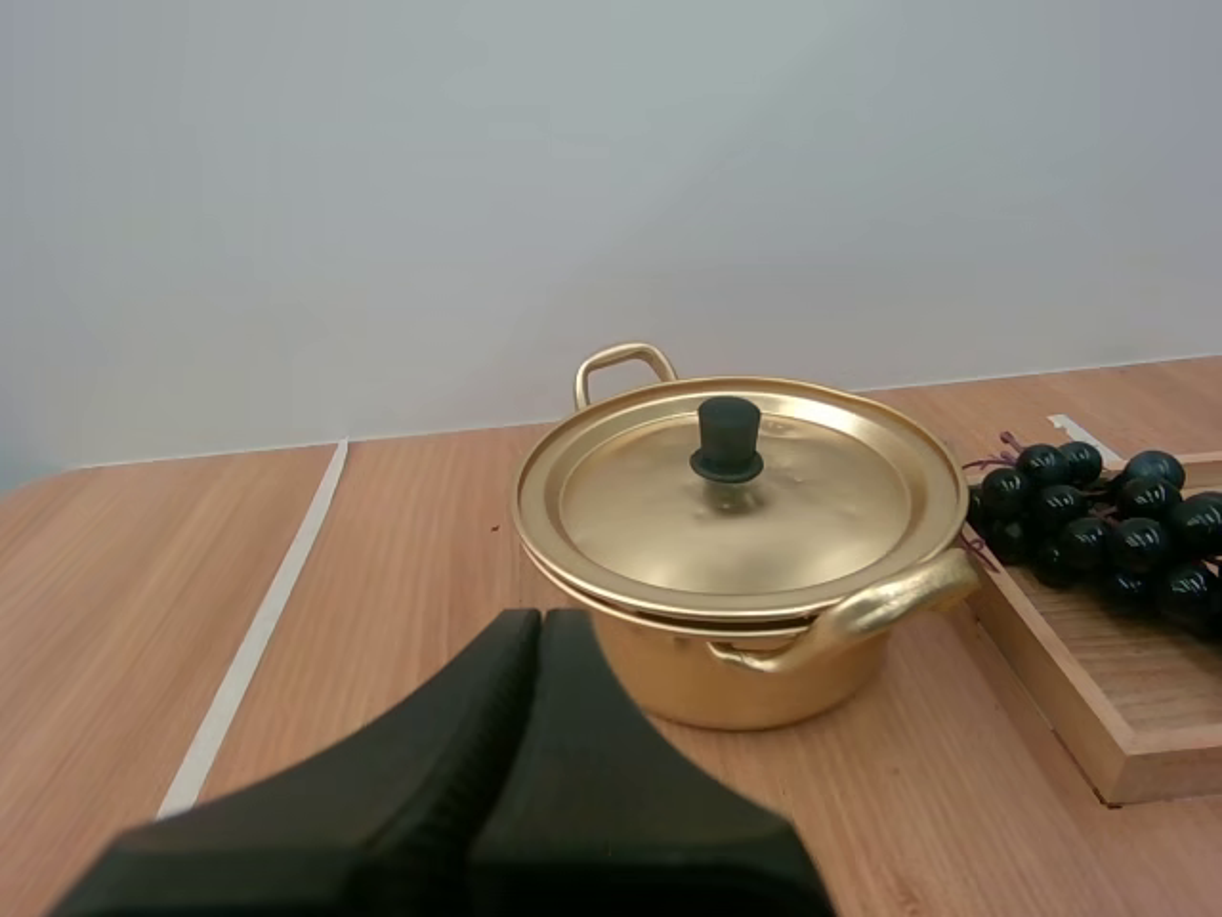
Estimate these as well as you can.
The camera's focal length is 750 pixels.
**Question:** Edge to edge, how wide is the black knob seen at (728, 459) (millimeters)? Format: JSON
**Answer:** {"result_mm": 20}

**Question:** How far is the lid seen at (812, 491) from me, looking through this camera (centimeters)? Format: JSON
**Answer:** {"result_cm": 27.3}

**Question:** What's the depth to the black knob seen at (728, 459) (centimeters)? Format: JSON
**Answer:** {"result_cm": 27.7}

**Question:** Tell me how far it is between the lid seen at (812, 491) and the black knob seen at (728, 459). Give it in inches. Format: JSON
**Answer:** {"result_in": 1.3}

